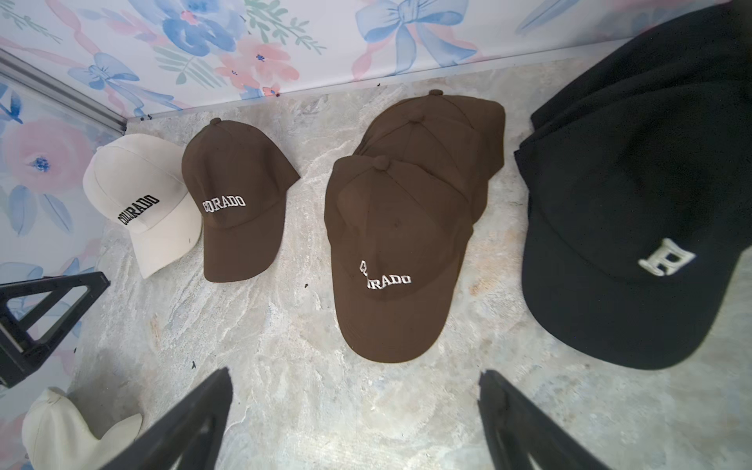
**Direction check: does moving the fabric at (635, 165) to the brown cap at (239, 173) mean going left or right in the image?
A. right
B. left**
B

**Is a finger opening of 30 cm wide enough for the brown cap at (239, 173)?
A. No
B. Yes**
B

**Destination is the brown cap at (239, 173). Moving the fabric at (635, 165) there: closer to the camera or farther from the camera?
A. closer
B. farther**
B

